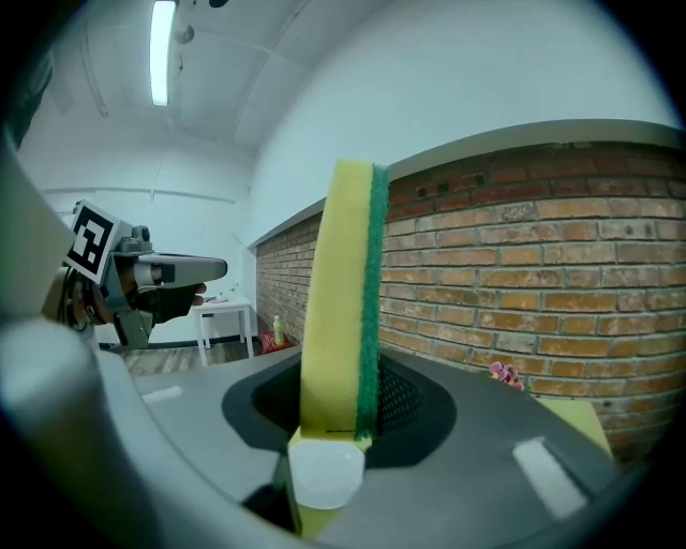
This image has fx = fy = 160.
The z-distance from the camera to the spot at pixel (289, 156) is 41.0 in.
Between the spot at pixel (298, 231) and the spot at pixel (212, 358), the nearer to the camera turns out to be the spot at pixel (298, 231).
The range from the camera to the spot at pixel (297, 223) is 47.0 in.
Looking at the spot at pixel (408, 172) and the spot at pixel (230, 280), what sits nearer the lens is the spot at pixel (408, 172).
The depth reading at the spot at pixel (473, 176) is 14.6 in.
